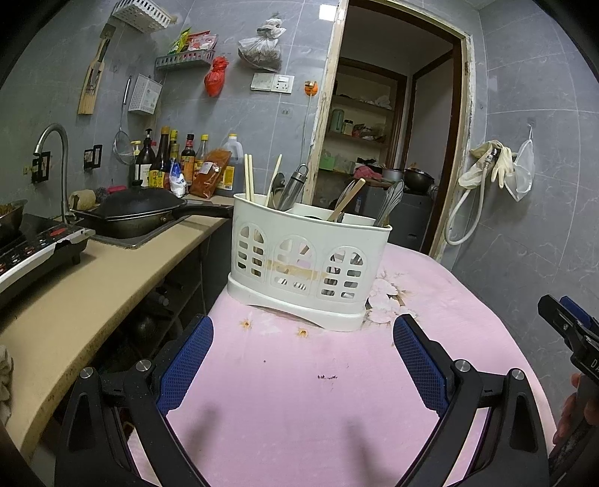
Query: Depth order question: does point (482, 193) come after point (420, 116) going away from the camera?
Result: No.
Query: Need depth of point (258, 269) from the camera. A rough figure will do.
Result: Around 26 cm.
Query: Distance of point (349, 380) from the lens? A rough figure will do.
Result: Around 19 cm.
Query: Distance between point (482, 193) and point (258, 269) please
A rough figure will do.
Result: Around 103 cm.
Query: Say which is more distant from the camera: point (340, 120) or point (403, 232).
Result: Point (340, 120).
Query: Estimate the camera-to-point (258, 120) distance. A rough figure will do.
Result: Around 83 cm.
